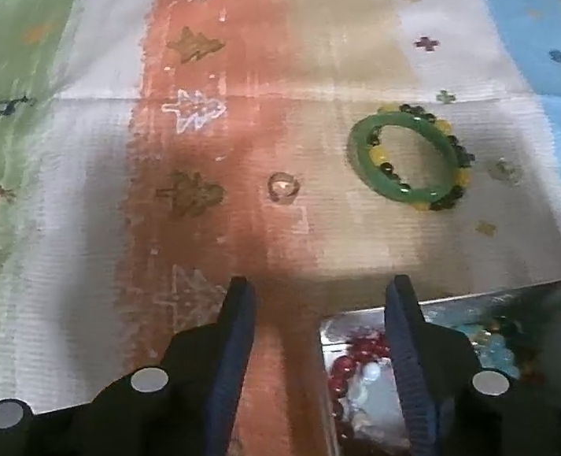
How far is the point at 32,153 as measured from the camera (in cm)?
29.6

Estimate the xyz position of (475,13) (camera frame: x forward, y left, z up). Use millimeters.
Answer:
(400, -184, 201)

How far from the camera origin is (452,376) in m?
0.08

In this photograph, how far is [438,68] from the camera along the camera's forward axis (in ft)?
1.19

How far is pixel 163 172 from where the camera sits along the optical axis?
29.7cm

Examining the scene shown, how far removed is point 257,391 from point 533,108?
0.993 ft

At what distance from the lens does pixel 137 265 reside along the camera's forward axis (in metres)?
0.27

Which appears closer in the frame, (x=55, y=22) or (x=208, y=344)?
(x=208, y=344)

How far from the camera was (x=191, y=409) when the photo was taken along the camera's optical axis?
79 mm

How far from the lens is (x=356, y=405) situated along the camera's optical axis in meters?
0.24

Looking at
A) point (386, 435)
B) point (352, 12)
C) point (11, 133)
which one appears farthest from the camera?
point (352, 12)

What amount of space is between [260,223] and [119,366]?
117 millimetres

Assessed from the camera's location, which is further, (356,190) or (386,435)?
(356,190)

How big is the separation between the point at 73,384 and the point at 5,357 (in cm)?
4.6

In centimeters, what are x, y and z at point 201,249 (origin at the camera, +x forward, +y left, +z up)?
(27.5, 4.6, -1.3)

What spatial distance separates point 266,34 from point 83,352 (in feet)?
0.89

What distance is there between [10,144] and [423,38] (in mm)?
338

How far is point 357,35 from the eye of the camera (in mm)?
371

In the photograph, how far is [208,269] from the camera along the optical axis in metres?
0.27

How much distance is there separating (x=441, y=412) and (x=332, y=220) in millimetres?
221

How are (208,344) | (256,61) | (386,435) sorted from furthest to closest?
(256,61), (386,435), (208,344)

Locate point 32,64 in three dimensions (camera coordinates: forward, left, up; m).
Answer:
(0.331, 0.199, 0.122)

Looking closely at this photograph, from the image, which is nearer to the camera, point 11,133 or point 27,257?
point 27,257
